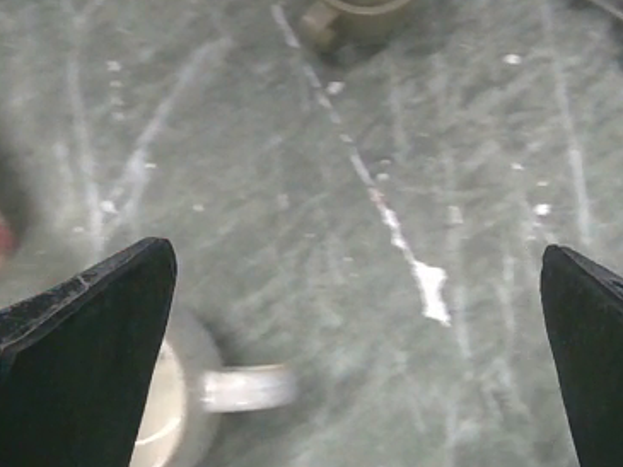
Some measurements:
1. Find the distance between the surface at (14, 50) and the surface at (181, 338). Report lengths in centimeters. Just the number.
21.0
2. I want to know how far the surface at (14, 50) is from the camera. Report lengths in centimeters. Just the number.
38.8
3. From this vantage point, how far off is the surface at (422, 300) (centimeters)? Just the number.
37.7
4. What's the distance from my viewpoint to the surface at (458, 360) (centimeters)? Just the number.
37.3
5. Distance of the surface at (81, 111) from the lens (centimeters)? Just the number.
38.4
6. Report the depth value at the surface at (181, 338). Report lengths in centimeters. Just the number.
29.7
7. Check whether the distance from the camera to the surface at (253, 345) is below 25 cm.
Nope.
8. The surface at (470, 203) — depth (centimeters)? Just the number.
38.5
